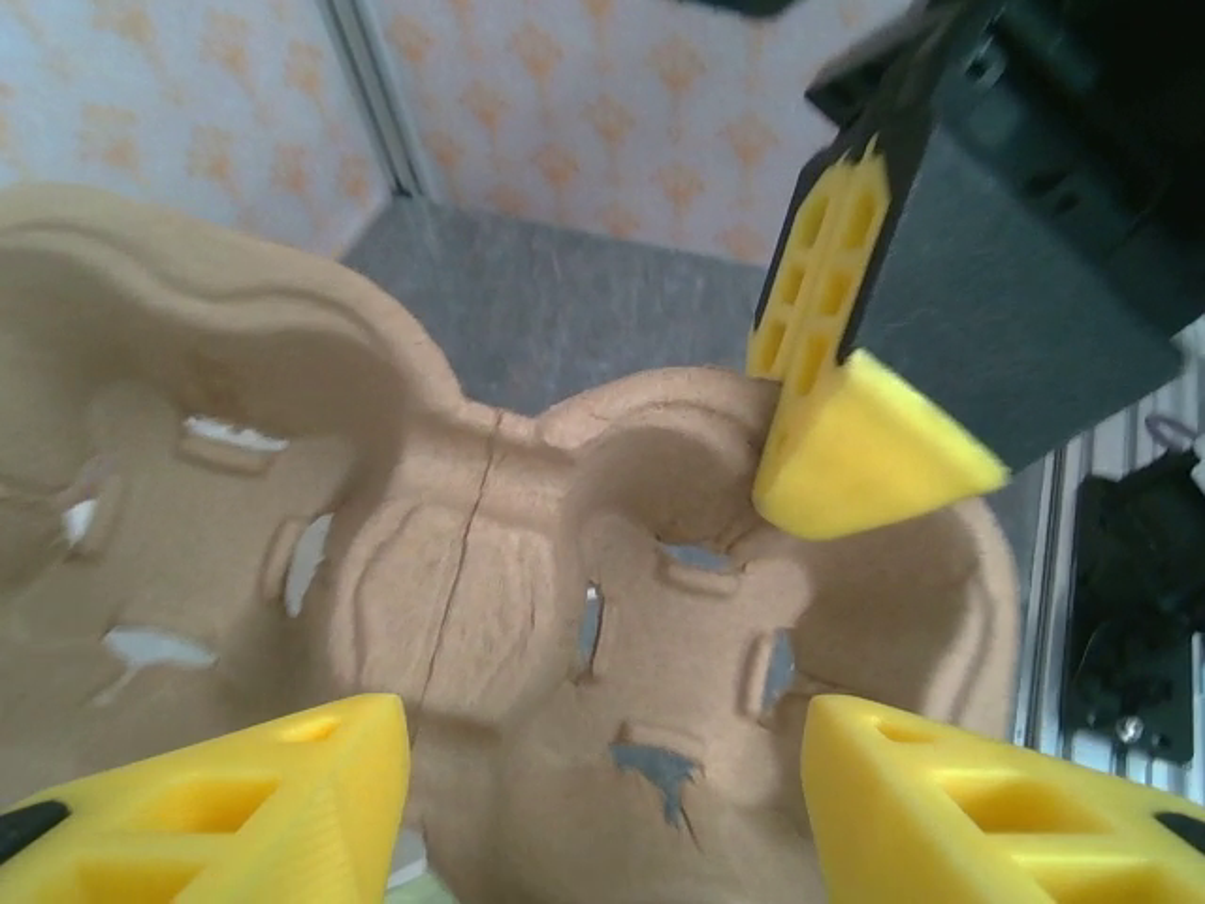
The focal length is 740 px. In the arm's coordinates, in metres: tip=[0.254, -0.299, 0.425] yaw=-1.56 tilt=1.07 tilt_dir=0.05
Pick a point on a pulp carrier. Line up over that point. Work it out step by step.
Pulp carrier: at (546, 547)
Going straight down, the gripper lands at: (628, 809)
Error right in the image ≈ -0.012 m
Error up in the image ≈ 0.036 m
Image right, in the arm's axes = (cos(yaw), sin(yaw)) = (cos(-1.56), sin(-1.56)) = (0.011, -1.000)
Image up, in the arm's axes = (-sin(yaw), cos(yaw)) = (1.000, 0.011)
Move = error right · image right + error up · image up = -0.012 · (0.011, -1.000) + 0.036 · (1.000, 0.011) = (0.036, 0.012) m
New position = tip + move = (0.254, -0.299) + (0.036, 0.012) = (0.290, -0.287) m
Distance to move = √(0.036² + 0.012²) = 0.038 m
Lined up before moving (within 0.02 m)? 0.038 ≥ 0.02, so no
